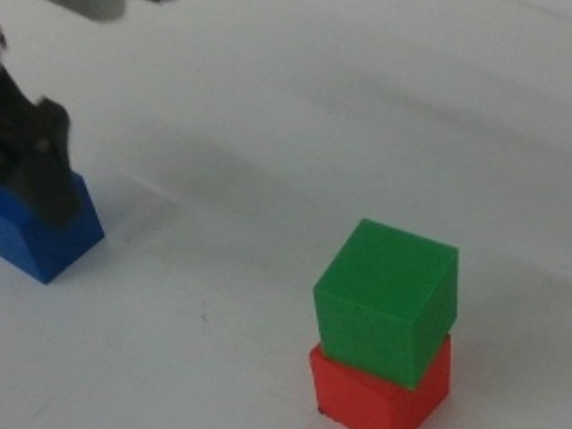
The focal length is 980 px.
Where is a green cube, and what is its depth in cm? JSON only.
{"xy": [386, 289], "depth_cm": 42.8}
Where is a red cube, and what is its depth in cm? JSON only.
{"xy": [380, 408], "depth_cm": 47.0}
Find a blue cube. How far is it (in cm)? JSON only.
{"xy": [40, 245], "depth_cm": 56.5}
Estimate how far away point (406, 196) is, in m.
0.600
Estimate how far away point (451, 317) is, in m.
0.466
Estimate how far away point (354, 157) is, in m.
0.624
